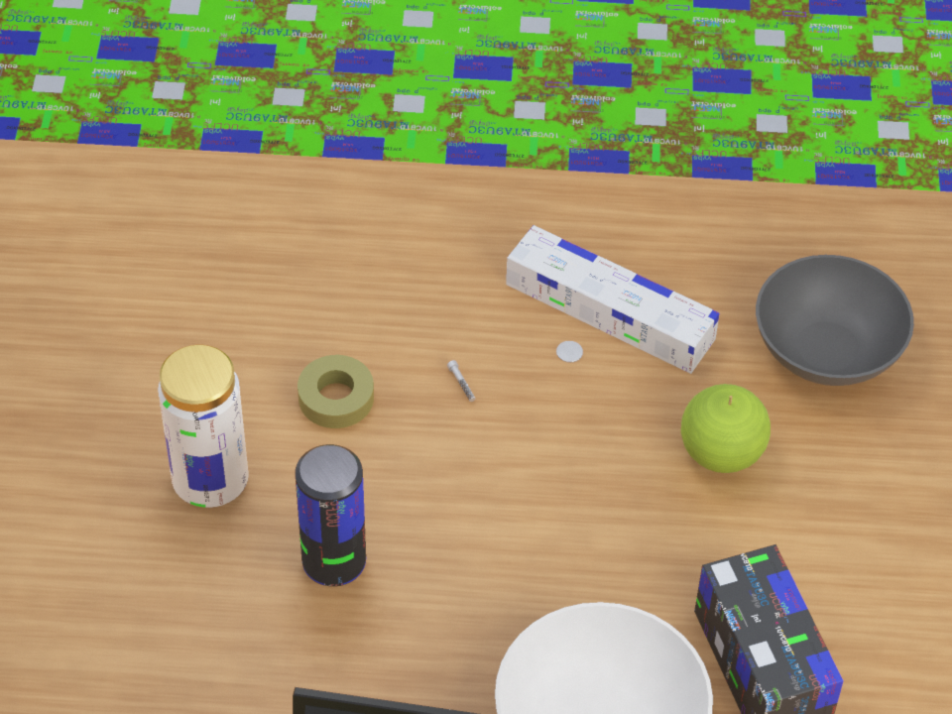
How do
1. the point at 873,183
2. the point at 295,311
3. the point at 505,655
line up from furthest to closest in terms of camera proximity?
1. the point at 873,183
2. the point at 295,311
3. the point at 505,655

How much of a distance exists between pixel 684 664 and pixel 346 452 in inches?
12.37

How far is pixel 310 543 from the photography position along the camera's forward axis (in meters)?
1.894

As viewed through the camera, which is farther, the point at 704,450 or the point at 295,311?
the point at 295,311

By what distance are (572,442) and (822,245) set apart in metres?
0.326

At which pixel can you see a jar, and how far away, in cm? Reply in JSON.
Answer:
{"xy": [203, 425], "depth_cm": 188.7}

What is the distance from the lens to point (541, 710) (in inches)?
73.42

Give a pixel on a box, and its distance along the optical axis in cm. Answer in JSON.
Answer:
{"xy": [766, 636], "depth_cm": 183.3}

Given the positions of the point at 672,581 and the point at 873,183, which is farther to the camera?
the point at 873,183

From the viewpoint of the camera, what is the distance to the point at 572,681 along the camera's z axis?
6.176 feet

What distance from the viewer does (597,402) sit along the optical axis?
205.8 centimetres

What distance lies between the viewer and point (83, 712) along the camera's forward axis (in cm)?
186.4

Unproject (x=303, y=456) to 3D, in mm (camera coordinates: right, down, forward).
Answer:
(-135, 78, 1855)

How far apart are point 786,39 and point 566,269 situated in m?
1.209

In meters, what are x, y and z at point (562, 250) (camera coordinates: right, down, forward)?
(0.077, -0.095, 2.113)

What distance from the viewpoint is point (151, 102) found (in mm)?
3114

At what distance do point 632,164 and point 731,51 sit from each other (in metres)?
0.252

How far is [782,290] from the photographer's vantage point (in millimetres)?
2103

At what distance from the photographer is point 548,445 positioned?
2029mm
